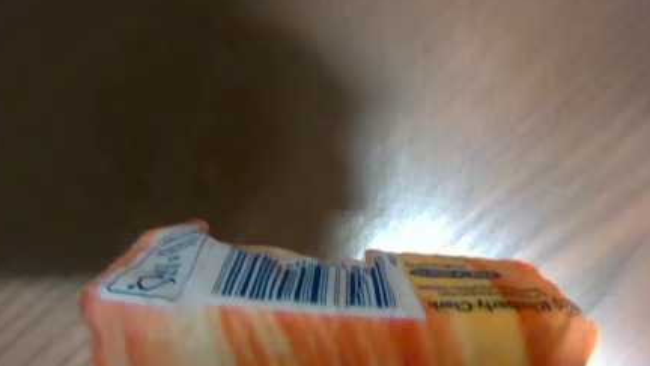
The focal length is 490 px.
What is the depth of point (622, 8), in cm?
11.3
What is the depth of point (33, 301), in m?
0.11
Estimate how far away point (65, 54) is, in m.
0.09
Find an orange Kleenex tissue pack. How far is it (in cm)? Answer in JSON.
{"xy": [399, 357], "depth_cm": 6.0}
